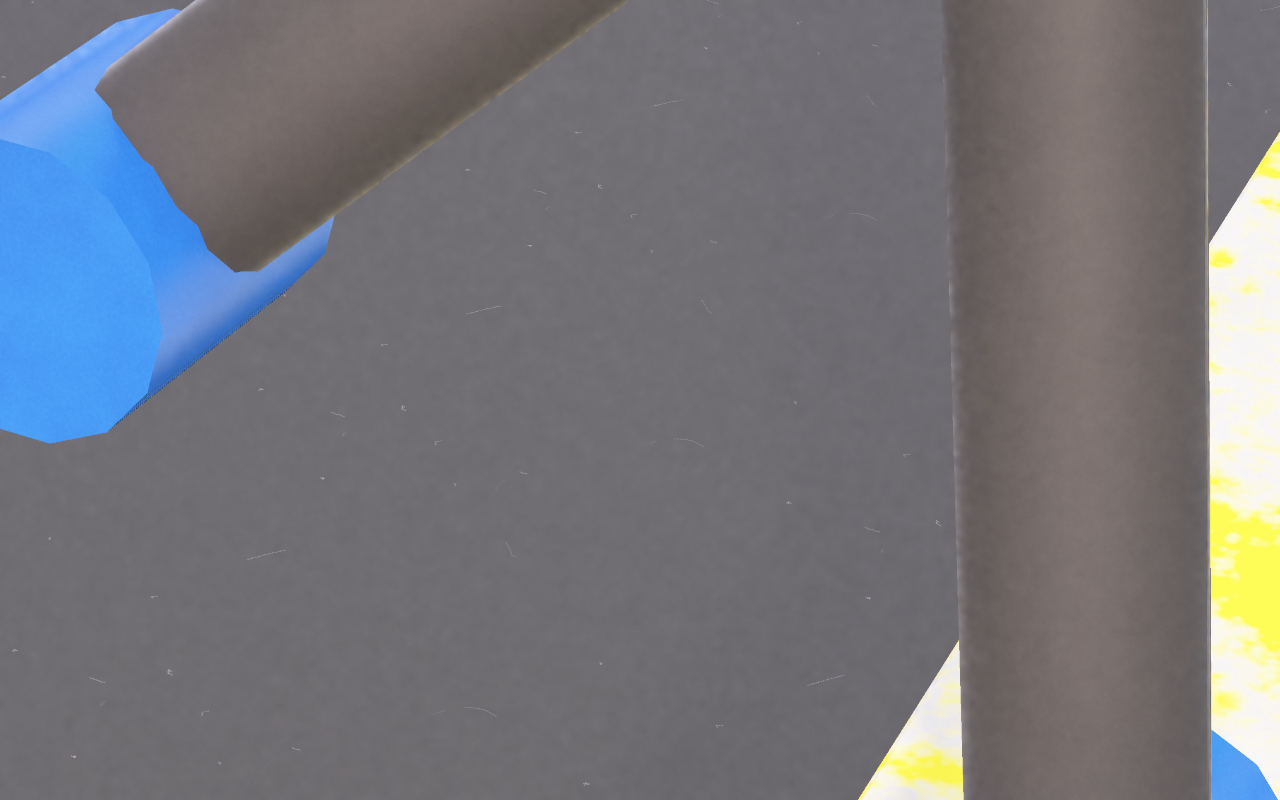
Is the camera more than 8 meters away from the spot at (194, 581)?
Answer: no
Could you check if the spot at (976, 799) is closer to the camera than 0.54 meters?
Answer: no
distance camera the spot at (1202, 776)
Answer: 1.21 meters or so.
